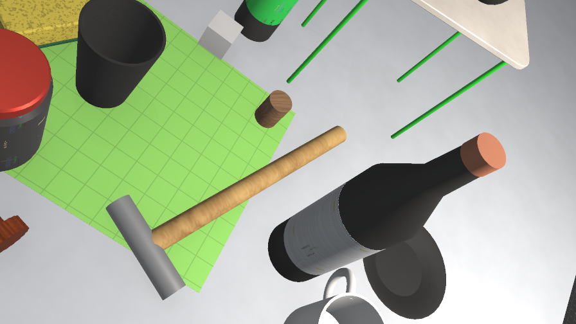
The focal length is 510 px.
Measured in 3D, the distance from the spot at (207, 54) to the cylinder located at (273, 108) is 5 in.
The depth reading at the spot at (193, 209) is 22 in.
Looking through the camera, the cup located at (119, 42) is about 22 in away.
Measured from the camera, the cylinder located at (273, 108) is 25 in away.
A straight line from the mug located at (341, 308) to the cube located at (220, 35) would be 14 in long.
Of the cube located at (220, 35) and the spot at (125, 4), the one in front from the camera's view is the spot at (125, 4).
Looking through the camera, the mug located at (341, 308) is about 23 in away.
